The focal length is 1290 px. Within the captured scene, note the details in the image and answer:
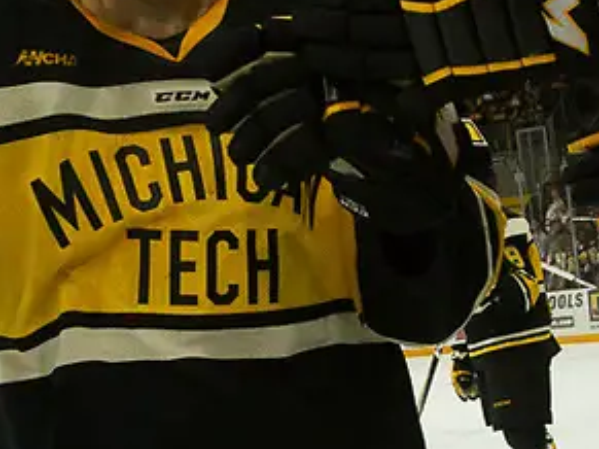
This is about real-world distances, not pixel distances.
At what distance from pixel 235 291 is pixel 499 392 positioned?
306 cm

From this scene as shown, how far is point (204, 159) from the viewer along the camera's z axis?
125 centimetres

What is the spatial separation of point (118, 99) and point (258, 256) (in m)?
0.21

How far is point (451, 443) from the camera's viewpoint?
585 cm

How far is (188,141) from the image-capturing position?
1.25 meters

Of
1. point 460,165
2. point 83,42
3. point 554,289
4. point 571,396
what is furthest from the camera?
point 554,289

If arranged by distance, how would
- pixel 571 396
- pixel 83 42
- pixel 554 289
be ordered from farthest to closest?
pixel 554 289, pixel 571 396, pixel 83 42

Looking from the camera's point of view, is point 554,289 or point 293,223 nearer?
point 293,223

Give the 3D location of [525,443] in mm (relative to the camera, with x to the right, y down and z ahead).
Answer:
(690, 671, 4101)

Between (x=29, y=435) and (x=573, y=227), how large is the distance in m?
8.51

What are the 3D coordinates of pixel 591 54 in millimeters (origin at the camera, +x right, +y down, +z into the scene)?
(184, -108, 835)

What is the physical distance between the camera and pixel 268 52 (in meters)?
0.97

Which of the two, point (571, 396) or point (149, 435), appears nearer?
point (149, 435)

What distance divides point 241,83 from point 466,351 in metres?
3.60

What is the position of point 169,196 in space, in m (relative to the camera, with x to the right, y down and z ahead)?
(-0.12, -0.03, 1.23)

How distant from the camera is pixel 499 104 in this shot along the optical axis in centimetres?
971

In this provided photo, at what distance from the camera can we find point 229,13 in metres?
1.35

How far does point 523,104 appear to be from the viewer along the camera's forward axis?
9.33 metres

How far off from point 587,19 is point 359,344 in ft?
1.68

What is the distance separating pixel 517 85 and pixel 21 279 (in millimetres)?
575

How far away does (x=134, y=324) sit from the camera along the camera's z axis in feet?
3.94

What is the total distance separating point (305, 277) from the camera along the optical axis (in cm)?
124
